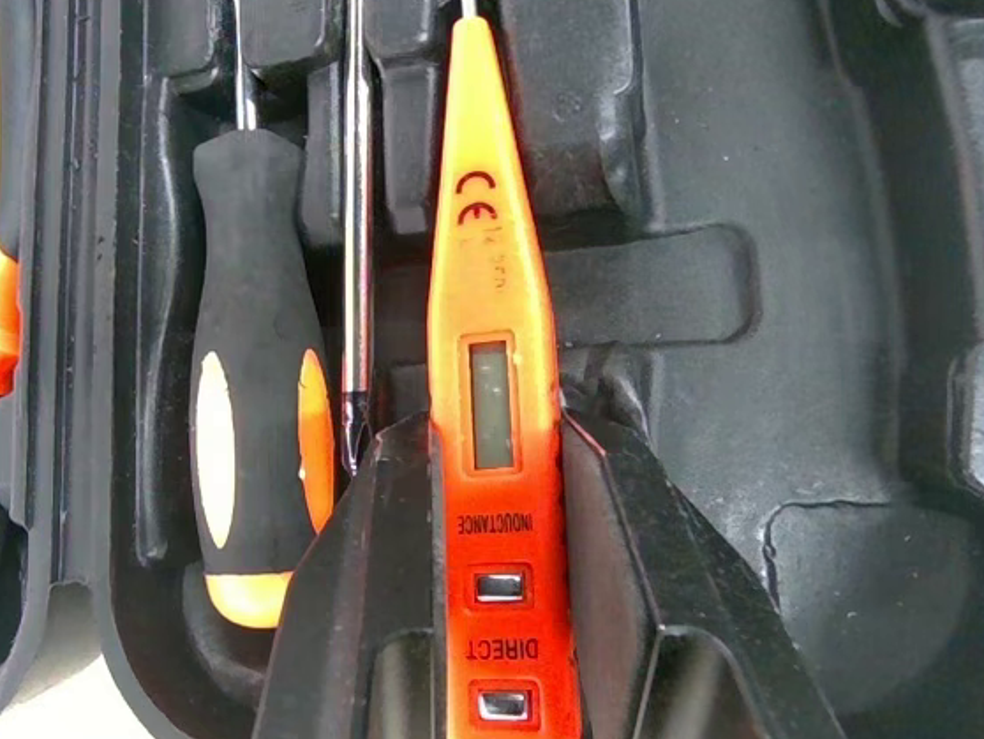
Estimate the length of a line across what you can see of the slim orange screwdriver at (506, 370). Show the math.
Physical size ≈ 1.7 cm
Edges: (428, 375), (555, 368)
Size in the image = √((555 − 428)² + (375 − 368)²) = 127 px
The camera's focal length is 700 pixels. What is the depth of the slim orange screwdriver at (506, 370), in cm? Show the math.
Depth = focal length × physical size / size in the image = 700 × 1.7 / 127 = 9.4 cm
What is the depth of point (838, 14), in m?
0.103
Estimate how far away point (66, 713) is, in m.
0.138
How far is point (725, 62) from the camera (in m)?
0.110
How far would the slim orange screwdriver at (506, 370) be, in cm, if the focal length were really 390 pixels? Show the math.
Depth = focal length × physical size / size in the image = 390 × 1.7 / 127 = 5.2 cm
